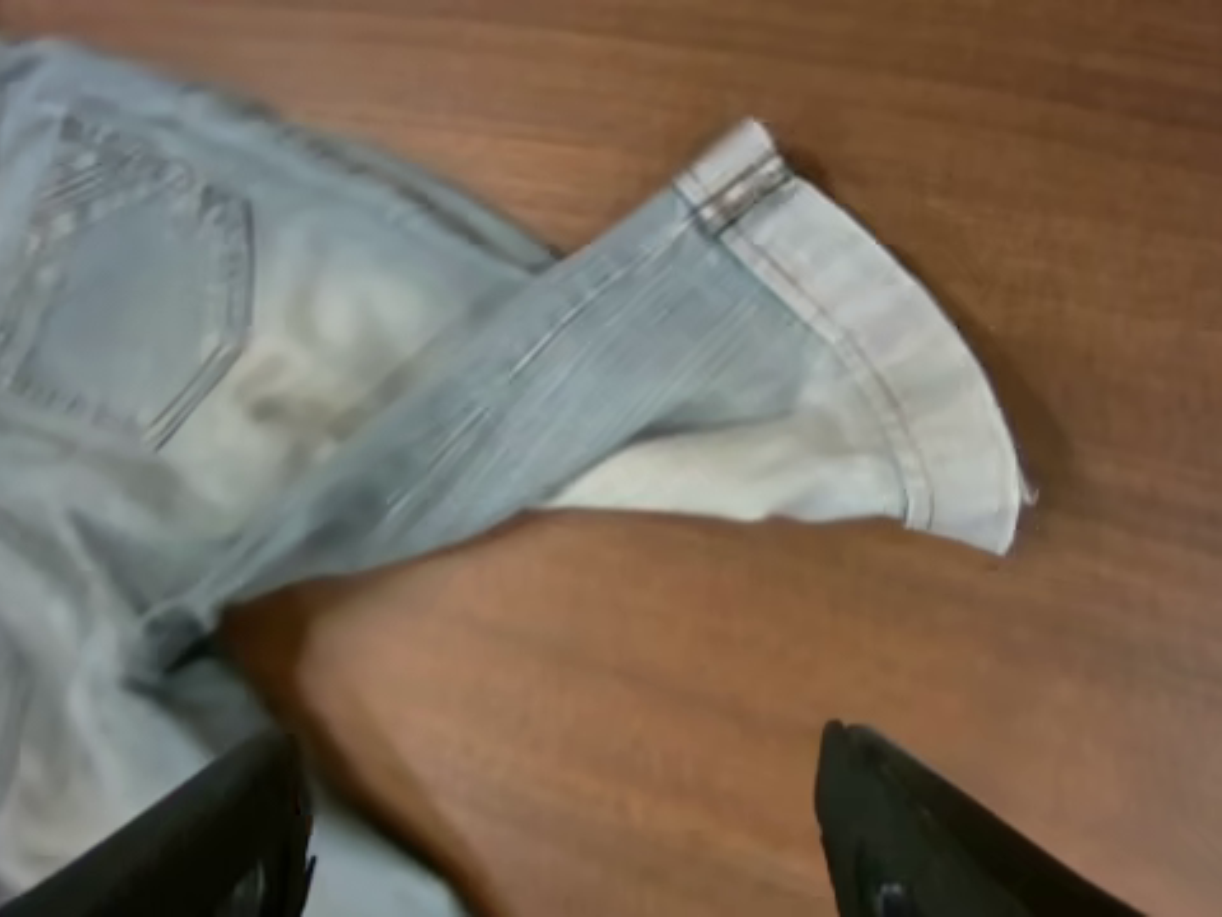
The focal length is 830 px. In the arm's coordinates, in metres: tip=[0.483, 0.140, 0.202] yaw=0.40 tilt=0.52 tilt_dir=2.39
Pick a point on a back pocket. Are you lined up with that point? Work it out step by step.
Back pocket: pixel (123, 327)
Going straight down, the gripper lands at: (717, 577)
Gap right in the picture: about -0.263 m
Gap up in the picture: about 0.102 m
Picture right, in the arm's axes = (cos(yaw), sin(yaw)) = (cos(0.40), sin(0.40)) = (0.921, 0.389)
Picture up, in the arm's axes = (-sin(yaw), cos(yaw)) = (-0.389, 0.921)
Move = gap right * picture right + gap up * picture up = -0.263 * (0.921, 0.389) + 0.102 * (-0.389, 0.921) = (-0.282, -0.008) m
Goal = tip + move = (0.483, 0.140) + (-0.282, -0.008) = (0.201, 0.132) m
Length of the move = sqrt((-0.282)^2 + (-0.008)^2) = 0.282 m
Lined up (within 0.02 m)? 0.282 >= 0.02, so no
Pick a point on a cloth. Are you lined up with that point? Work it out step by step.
Cloth: pixel (192, 368)
Going straight down, the gripper lands at: (717, 577)
Gap right in the picture: about -0.226 m
Gap up in the picture: about 0.082 m
Picture right, in the arm's axes = (cos(yaw), sin(yaw)) = (cos(0.40), sin(0.40)) = (0.921, 0.389)
Picture up, in the arm's axes = (-sin(yaw), cos(yaw)) = (-0.389, 0.921)
Move = gap right * picture right + gap up * picture up = -0.226 * (0.921, 0.389) + 0.082 * (-0.389, 0.921) = (-0.240, -0.012) m
Goal = tip + move = (0.483, 0.140) + (-0.240, -0.012) = (0.243, 0.128) m
Length of the move = sqrt((-0.240)^2 + (-0.012)^2) = 0.240 m
Lined up (within 0.02 m)? 0.240 >= 0.02, so no
